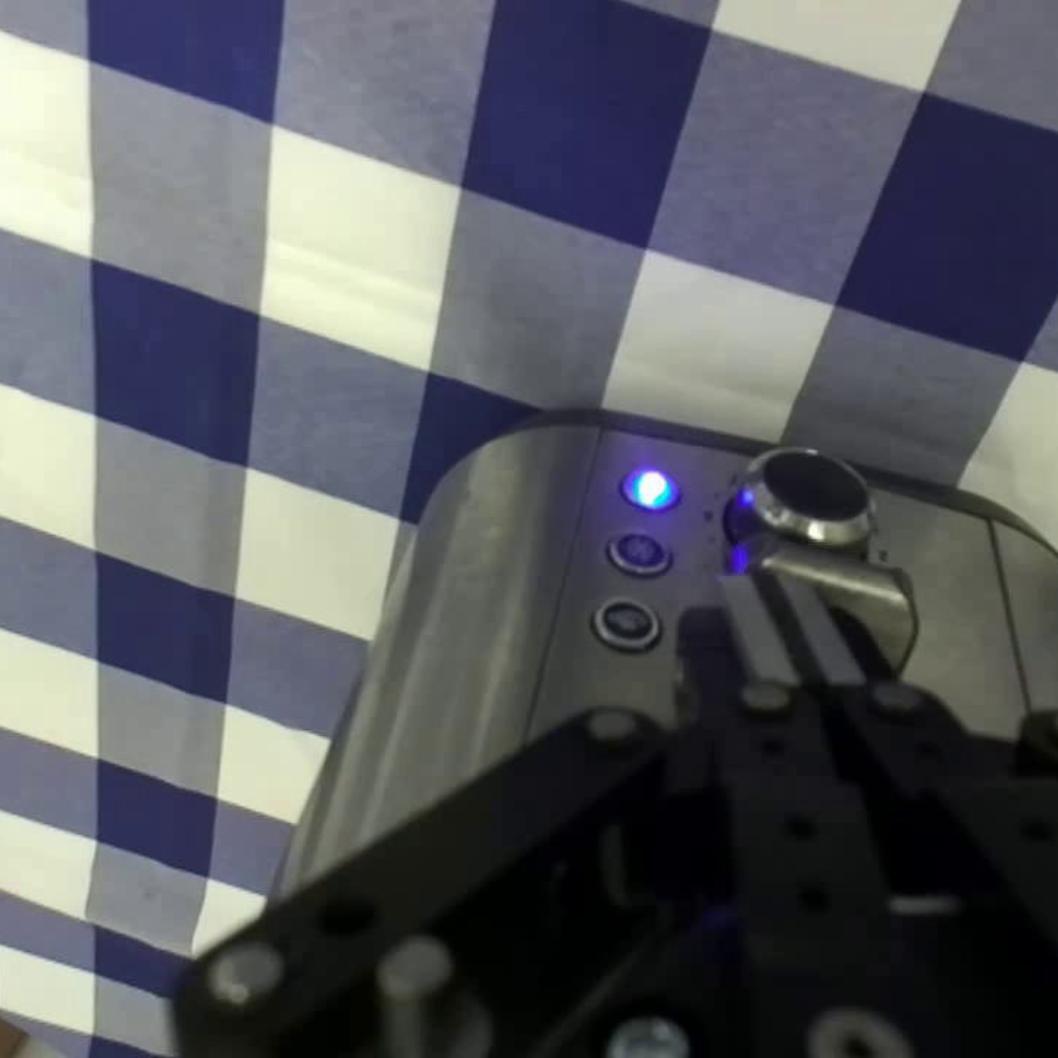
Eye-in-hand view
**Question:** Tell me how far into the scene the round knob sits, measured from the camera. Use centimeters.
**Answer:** 19.1 cm

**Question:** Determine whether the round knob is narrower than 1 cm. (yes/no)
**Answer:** No

